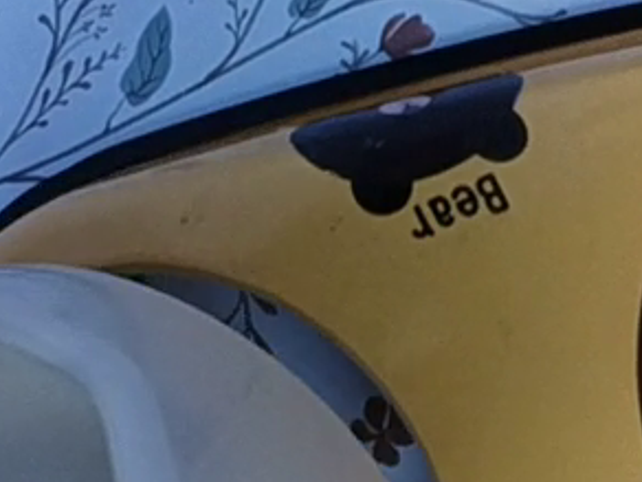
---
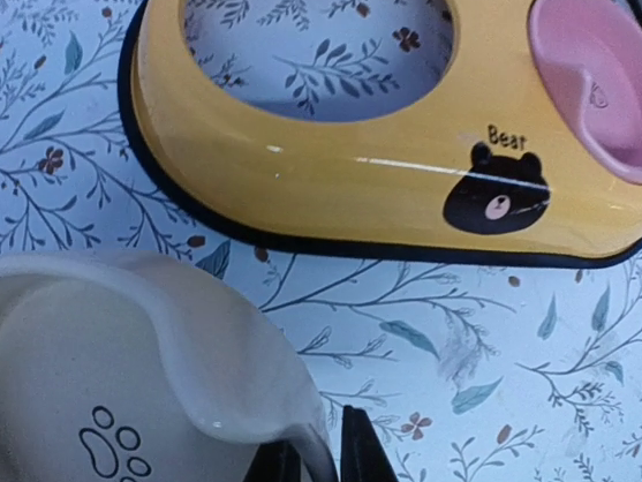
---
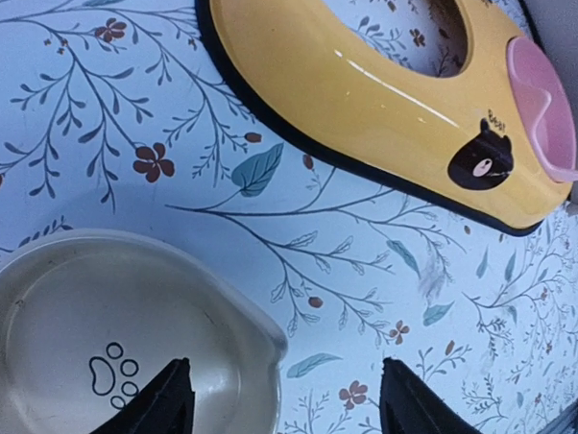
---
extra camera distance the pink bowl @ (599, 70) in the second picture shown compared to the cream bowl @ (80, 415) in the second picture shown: 108 mm
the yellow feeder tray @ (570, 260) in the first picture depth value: 140 mm
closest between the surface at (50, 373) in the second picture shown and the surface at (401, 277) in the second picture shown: the surface at (50, 373) in the second picture shown
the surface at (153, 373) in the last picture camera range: 129 mm
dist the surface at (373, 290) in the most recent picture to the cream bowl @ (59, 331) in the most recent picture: 161 mm
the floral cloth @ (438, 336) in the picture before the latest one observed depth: 184 mm
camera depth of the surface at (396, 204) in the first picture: 148 mm
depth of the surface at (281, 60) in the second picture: 192 mm
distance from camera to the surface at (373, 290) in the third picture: 176 mm
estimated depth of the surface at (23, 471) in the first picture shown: 91 mm
